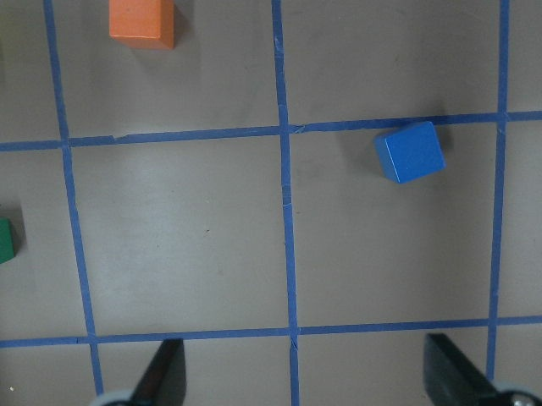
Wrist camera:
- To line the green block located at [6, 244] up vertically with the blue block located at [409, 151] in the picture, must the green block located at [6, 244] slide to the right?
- yes
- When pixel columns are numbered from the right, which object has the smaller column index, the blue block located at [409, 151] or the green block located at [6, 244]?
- the blue block
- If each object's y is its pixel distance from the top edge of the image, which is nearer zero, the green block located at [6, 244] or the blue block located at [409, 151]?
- the blue block
